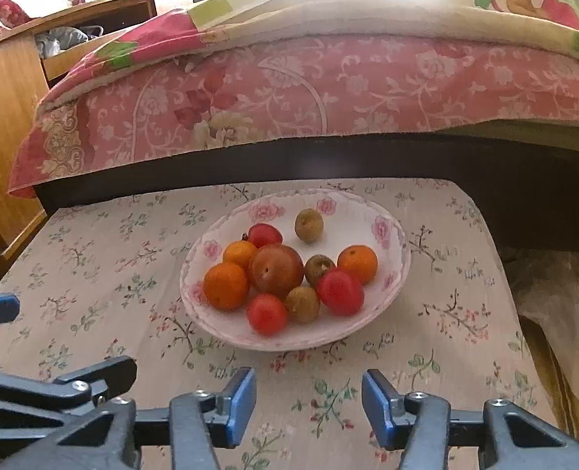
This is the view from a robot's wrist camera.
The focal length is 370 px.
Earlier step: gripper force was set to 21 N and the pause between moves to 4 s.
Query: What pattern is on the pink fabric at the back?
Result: Floral
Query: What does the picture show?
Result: A robot gripper is in front of a plate holding red, orange and brown round items, with a pink flowered fabric behind it.
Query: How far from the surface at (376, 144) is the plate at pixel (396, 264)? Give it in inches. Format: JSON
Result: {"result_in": 6.9}
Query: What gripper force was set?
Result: 21 N
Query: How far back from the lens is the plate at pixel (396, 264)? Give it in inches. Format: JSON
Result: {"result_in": 10.6}
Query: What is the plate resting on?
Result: It rests on a surface covered with a pale floral cloth.
